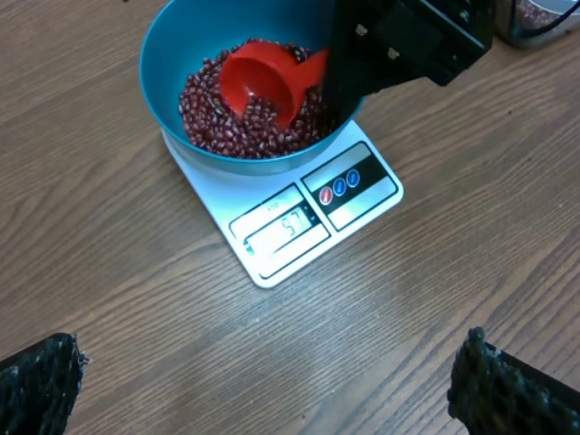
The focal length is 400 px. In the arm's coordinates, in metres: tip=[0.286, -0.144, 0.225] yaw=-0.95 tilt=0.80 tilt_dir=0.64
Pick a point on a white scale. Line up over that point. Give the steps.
White scale: pixel (286, 214)
Spot straight below the gripper: (274, 358)
Offset right in the picture ≈ 0.009 m
Offset up in the picture ≈ 0.114 m
Picture right, in the arm's axes = (cos(yaw), sin(yaw)) = (cos(-0.95), sin(-0.95)) = (0.582, -0.813)
Picture up, in the arm's axes = (-sin(yaw), cos(yaw)) = (0.813, 0.582)
Move = offset right × picture right + offset up × picture up = 0.009 × (0.582, -0.813) + 0.114 × (0.813, 0.582) = (0.098, 0.059) m
Target = tip + move = (0.286, -0.144) + (0.098, 0.059) = (0.384, -0.085) m
Length of the move = √(0.098² + 0.059²) = 0.114 m
Lined up to begin with (within 0.02 m)? 0.114 ≥ 0.02, so no
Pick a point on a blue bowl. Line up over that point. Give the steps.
Blue bowl: pixel (202, 26)
Spot straight below the gripper: (274, 358)
Offset right in the picture ≈ -0.062 m
Offset up in the picture ≈ 0.262 m
Picture right, in the arm's axes = (cos(yaw), sin(yaw)) = (cos(-0.95), sin(-0.95)) = (0.582, -0.813)
Picture up, in the arm's axes = (-sin(yaw), cos(yaw)) = (0.813, 0.582)
Move = offset right × picture right + offset up × picture up = -0.062 × (0.582, -0.813) + 0.262 × (0.813, 0.582) = (0.177, 0.203) m
Target = tip + move = (0.286, -0.144) + (0.177, 0.203) = (0.463, 0.059) m
Length of the move = √(0.177² + 0.203²) = 0.269 m
Lined up to begin with (within 0.02 m)? 0.269 ≥ 0.02, so no
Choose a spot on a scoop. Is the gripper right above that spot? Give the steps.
Scoop: pixel (264, 72)
Spot straight below the gripper: (274, 358)
Offset right in the picture ≈ -0.007 m
Offset up in the picture ≈ 0.187 m
Picture right, in the arm's axes = (cos(yaw), sin(yaw)) = (cos(-0.95), sin(-0.95)) = (0.582, -0.813)
Picture up, in the arm's axes = (-sin(yaw), cos(yaw)) = (0.813, 0.582)
Move = offset right × picture right + offset up × picture up = -0.007 × (0.582, -0.813) + 0.187 × (0.813, 0.582) = (0.148, 0.115) m
Target = tip + move = (0.286, -0.144) + (0.148, 0.115) = (0.434, -0.029) m
Length of the move = √(0.148² + 0.115²) = 0.187 m
Lined up (within 0.02 m)? 0.187 ≥ 0.02, so no
